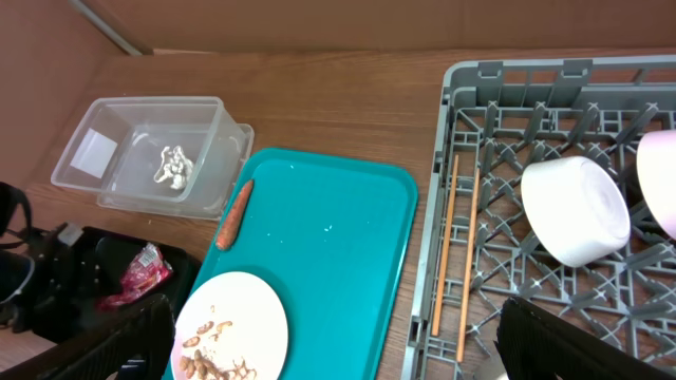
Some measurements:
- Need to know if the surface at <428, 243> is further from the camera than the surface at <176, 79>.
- no
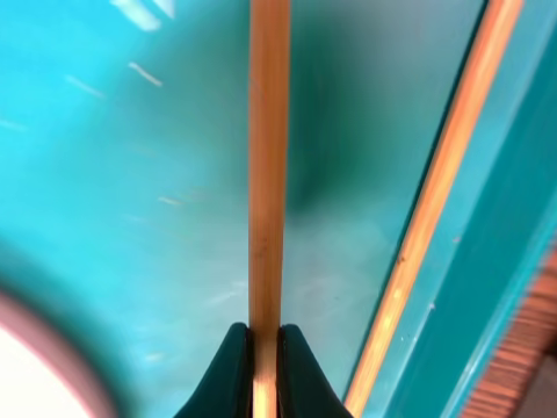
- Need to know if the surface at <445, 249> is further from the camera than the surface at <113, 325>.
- no
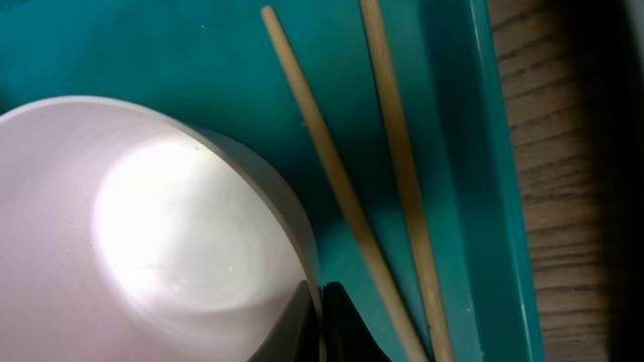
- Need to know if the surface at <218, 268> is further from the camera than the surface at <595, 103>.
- yes
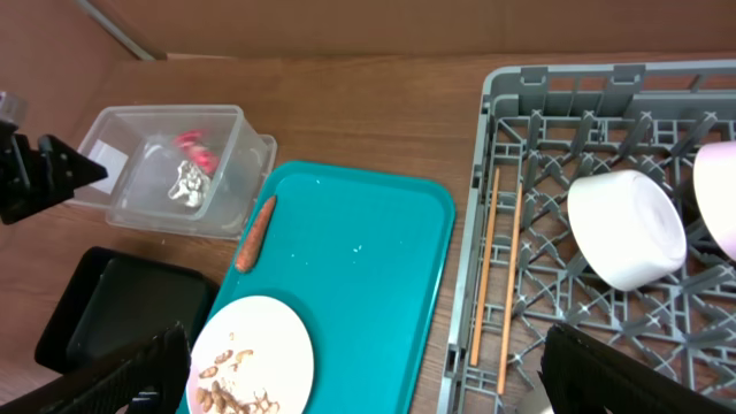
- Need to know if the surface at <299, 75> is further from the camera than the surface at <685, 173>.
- yes
